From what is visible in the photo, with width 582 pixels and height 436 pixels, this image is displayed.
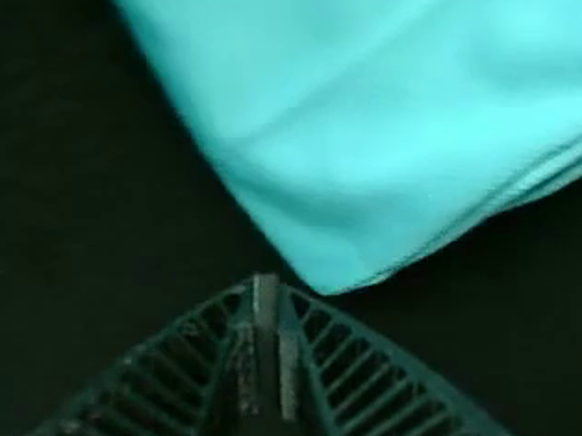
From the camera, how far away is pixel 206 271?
9.02 inches

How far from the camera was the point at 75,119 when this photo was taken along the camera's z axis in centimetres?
23.6

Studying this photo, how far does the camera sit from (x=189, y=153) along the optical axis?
230mm

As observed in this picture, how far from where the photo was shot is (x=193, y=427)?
0.328ft

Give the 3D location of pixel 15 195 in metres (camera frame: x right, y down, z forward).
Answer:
(-0.075, -0.006, 0.238)

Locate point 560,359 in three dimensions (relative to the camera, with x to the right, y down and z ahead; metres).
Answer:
(0.073, 0.038, 0.223)

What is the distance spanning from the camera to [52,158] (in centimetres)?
23.7

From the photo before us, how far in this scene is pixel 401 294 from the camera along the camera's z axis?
23.0cm

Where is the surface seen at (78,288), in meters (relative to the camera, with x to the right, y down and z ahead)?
(-0.057, 0.019, 0.235)

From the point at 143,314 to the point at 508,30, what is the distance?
12.2 cm

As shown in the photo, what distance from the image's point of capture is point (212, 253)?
0.751ft

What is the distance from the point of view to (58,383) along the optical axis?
9.32 inches

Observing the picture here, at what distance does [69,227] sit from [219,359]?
0.132 metres

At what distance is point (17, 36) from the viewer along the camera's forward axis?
0.239 m
